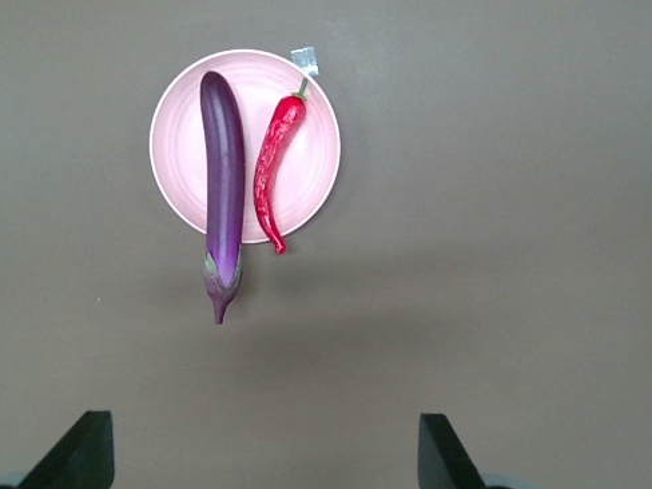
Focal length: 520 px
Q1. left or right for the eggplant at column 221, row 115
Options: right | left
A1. left

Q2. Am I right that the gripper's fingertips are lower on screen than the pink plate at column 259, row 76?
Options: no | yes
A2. yes

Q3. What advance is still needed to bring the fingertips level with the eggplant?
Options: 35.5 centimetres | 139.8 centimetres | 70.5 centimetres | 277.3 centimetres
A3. 35.5 centimetres

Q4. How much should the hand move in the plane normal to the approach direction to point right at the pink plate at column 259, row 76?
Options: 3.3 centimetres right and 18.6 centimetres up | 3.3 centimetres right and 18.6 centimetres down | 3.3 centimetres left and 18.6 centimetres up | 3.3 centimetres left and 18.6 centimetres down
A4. 3.3 centimetres left and 18.6 centimetres up

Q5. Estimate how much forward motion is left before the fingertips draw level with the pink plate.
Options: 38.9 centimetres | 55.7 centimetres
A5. 38.9 centimetres

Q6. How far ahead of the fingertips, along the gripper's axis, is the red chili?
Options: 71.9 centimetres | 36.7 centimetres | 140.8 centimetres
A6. 36.7 centimetres

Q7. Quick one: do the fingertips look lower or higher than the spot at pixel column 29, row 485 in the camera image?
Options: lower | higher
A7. higher

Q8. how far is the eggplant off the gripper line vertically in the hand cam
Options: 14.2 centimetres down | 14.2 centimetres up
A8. 14.2 centimetres up

